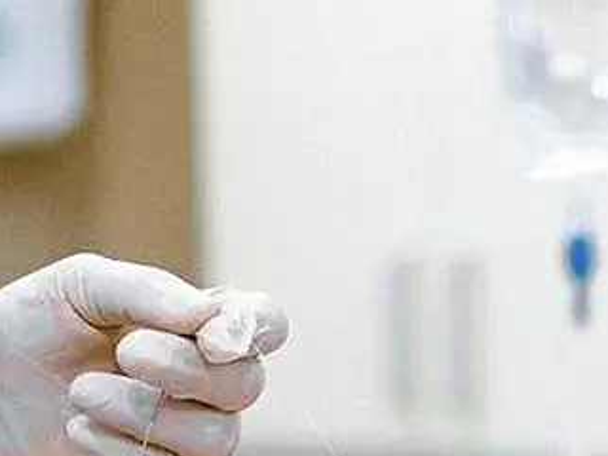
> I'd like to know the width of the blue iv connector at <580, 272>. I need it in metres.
0.022 metres
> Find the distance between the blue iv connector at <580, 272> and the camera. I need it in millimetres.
2797 millimetres
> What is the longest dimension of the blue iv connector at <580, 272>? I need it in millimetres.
73 millimetres
